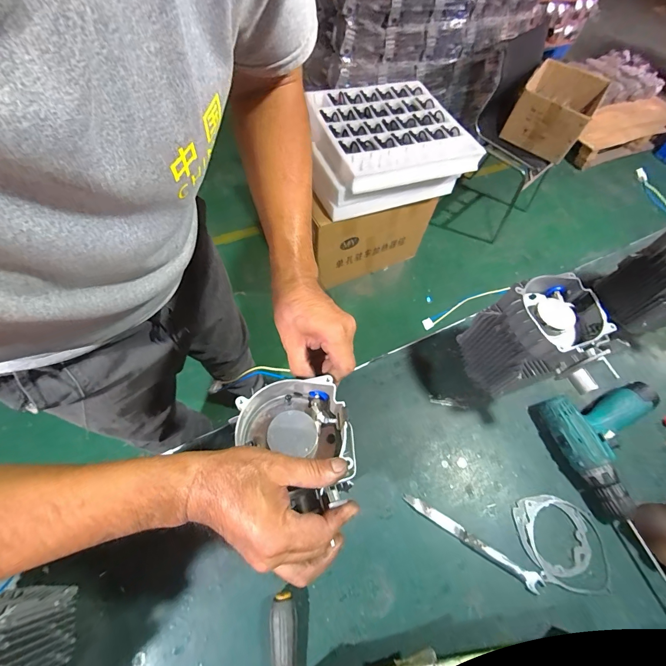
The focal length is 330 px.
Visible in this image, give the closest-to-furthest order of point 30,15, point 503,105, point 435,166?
point 30,15 < point 435,166 < point 503,105

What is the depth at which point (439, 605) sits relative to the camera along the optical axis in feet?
1.434

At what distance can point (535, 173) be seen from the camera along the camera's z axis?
1487 millimetres

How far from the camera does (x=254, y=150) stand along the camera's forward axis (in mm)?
363

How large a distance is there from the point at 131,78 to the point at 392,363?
20.63 inches

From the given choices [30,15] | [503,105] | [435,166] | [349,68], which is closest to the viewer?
[30,15]

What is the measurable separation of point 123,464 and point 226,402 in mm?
1067

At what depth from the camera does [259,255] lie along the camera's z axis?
167.7cm

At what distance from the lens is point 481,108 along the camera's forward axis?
161.1cm

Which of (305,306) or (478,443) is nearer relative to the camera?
(305,306)

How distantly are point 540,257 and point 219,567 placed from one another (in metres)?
2.074

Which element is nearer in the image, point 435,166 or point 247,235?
point 435,166

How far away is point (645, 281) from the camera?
62.5cm

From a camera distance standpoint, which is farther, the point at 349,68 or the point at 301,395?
the point at 349,68

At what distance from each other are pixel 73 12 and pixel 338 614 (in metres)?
0.581

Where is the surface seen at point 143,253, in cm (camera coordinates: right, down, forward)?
(-14.7, -6.2, 25.3)

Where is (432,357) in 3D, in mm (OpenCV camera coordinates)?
(189, 46, 616)

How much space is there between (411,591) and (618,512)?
0.327 meters

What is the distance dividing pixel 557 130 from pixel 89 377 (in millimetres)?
1821

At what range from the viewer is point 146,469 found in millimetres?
251

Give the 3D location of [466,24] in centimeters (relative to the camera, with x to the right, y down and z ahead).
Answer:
(56.8, -131.4, 138.9)

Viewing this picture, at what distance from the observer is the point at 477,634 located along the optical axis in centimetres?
42.2

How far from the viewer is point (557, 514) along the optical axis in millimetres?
496
